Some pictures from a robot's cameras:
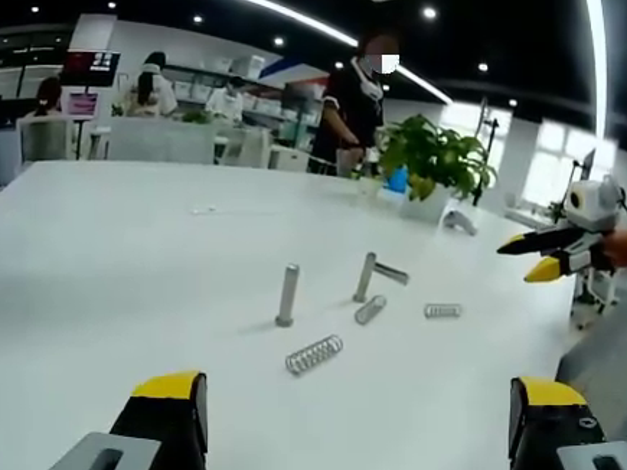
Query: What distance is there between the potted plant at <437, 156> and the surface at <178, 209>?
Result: approximately 69.2 cm
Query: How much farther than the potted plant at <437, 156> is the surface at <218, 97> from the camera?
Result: approximately 274.4 cm
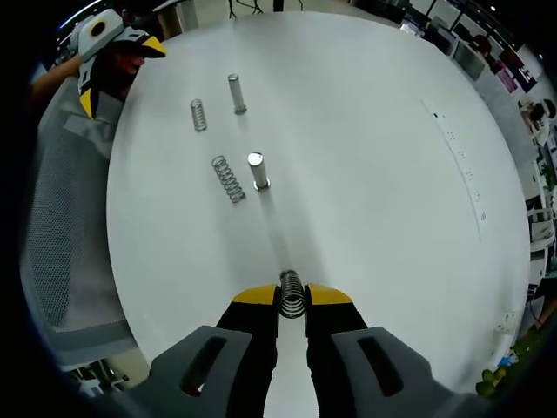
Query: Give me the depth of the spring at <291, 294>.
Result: approximately 10.7 cm
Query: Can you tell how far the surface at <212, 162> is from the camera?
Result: approximately 18.9 cm
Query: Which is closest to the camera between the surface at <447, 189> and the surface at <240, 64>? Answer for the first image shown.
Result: the surface at <447, 189>
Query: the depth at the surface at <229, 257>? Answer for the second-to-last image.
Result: approximately 39.2 cm
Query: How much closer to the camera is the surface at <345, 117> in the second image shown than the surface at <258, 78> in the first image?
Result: 441.0 cm
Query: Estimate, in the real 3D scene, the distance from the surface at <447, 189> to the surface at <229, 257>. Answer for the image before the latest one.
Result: approximately 73.2 cm
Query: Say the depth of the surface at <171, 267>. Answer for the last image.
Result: approximately 16.0 cm
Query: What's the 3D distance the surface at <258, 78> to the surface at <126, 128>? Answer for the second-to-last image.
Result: approximately 427.5 cm
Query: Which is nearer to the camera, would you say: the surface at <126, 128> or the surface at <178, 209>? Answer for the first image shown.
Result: the surface at <178, 209>
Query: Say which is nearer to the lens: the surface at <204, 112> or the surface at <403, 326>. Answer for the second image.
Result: the surface at <403, 326>
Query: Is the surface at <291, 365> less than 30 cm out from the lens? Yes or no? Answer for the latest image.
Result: yes
